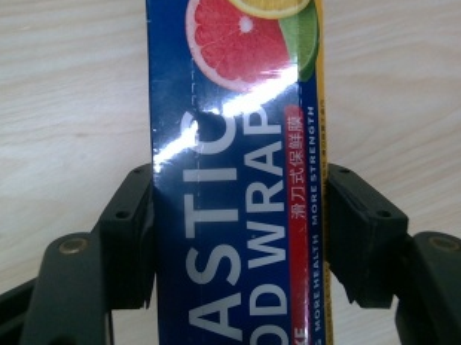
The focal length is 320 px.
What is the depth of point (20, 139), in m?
0.128
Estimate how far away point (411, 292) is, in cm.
6.6
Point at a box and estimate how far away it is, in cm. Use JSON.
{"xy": [237, 82], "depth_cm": 8.4}
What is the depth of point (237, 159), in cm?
8.3
